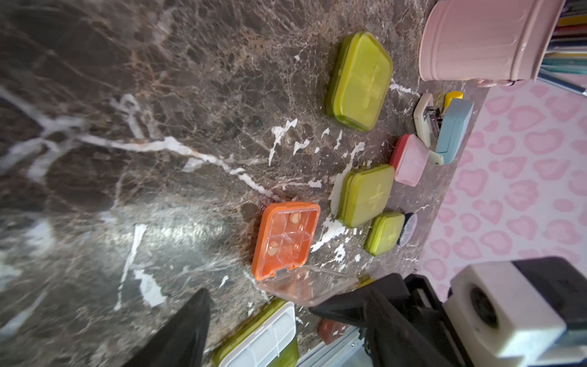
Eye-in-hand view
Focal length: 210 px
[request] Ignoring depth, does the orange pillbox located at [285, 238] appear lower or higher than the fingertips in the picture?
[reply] Higher.
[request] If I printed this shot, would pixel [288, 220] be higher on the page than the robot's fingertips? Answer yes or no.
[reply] Yes.
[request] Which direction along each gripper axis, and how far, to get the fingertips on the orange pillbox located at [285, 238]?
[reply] 0.1cm to the left, then 4.2cm down, then 8.7cm forward.
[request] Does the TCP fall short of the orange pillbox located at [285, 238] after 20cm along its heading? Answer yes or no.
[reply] No.
